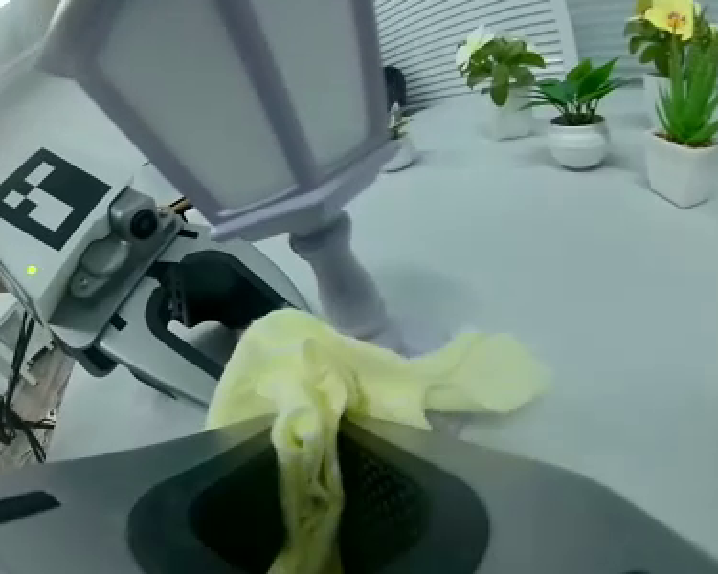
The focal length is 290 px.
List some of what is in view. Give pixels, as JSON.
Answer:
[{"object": "yellow cloth", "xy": [357, 375]}]

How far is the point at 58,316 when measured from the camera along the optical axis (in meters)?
0.099

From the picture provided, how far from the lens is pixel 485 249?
20.2 centimetres

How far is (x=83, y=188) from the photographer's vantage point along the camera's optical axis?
10.5 cm

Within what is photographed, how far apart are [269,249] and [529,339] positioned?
29.1 cm

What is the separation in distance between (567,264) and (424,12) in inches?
33.75

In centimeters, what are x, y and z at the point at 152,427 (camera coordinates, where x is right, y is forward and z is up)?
(-14.4, 16.5, -10.4)

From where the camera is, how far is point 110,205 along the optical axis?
11.4 cm

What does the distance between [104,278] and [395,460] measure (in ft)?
0.512

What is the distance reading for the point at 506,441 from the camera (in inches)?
4.25

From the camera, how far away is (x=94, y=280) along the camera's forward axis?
0.366 feet

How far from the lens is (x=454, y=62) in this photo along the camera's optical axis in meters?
0.660

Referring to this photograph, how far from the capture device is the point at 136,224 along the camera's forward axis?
0.415 ft

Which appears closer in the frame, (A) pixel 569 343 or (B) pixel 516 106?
(A) pixel 569 343

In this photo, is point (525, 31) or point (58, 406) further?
point (525, 31)

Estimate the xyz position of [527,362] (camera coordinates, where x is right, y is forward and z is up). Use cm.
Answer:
(8.7, 14.0, -3.9)

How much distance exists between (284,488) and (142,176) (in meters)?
1.704

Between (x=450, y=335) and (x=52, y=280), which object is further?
(x=450, y=335)
